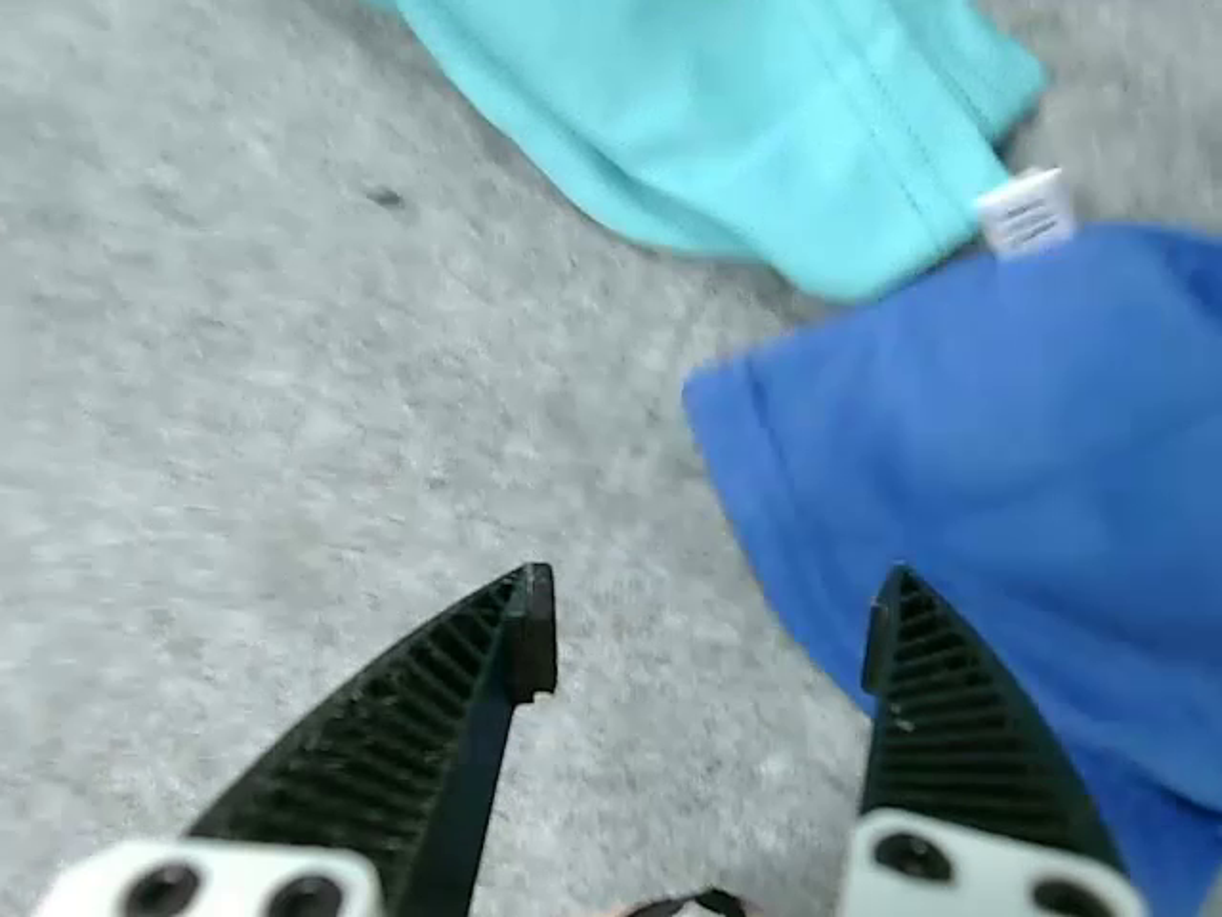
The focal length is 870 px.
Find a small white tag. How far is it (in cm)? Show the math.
Location: (1028, 214)
Opposite edges: (980, 226), (1069, 197)
Size in pixels = √((1069 - 980)² + (226 - 197)²) = 94 px
Actual size ≈ 1.8 cm
Depth = focal length × actual size / size in pixels = 870 × 1.8 / 94 = 16.7 cm
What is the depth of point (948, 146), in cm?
17.7
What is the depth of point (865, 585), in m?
0.193
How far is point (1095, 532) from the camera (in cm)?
18.2
